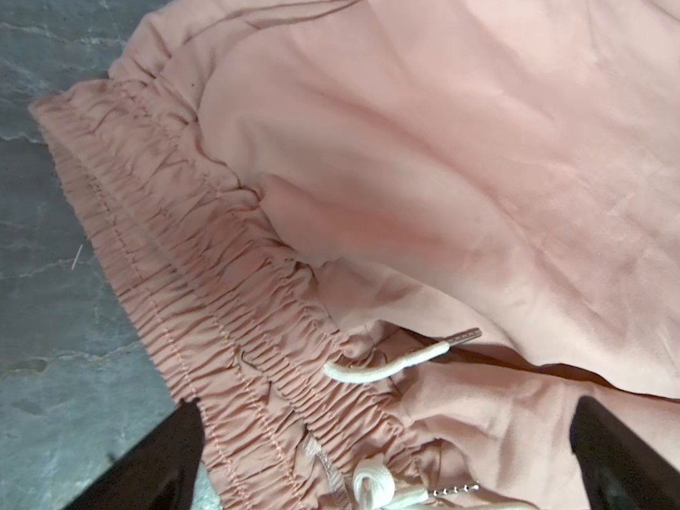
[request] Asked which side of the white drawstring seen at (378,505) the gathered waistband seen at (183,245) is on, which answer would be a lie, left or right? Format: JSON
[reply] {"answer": "right"}
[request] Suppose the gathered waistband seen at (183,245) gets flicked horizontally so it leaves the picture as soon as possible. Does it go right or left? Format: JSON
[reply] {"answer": "left"}
